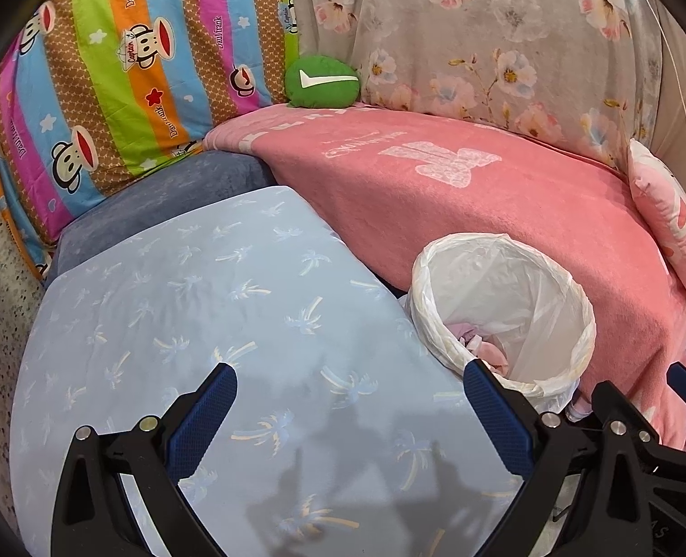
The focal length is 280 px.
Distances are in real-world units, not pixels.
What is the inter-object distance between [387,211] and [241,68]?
93.0 cm

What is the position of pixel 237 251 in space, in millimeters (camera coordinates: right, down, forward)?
(-154, -40, 384)

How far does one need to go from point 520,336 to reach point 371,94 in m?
1.153

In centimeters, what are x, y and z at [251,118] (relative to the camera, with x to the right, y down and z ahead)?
(-36.6, -63.2, 92.9)

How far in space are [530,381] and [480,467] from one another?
0.238 m

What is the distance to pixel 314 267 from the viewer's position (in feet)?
1.142

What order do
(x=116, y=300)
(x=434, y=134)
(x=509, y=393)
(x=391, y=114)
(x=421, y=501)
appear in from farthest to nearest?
1. (x=391, y=114)
2. (x=434, y=134)
3. (x=116, y=300)
4. (x=421, y=501)
5. (x=509, y=393)

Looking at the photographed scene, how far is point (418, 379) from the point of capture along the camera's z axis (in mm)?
228

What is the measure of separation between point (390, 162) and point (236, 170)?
47.1 centimetres

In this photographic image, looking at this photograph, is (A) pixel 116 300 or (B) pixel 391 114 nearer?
(A) pixel 116 300

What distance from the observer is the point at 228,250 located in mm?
387

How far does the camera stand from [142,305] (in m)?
0.311

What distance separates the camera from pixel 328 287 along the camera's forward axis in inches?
12.60

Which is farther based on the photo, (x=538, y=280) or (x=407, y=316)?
(x=538, y=280)

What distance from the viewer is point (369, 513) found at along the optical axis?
14.6cm

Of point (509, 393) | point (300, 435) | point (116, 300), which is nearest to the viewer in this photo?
point (509, 393)

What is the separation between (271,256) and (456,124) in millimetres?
796

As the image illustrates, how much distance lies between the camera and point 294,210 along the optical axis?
18.27 inches

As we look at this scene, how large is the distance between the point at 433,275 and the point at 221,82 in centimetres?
105.5

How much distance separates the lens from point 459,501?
143 millimetres

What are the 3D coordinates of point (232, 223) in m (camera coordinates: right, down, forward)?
(-0.190, -0.095, 0.446)

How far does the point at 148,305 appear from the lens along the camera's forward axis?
31.0 centimetres

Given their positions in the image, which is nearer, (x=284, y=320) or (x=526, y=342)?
(x=284, y=320)
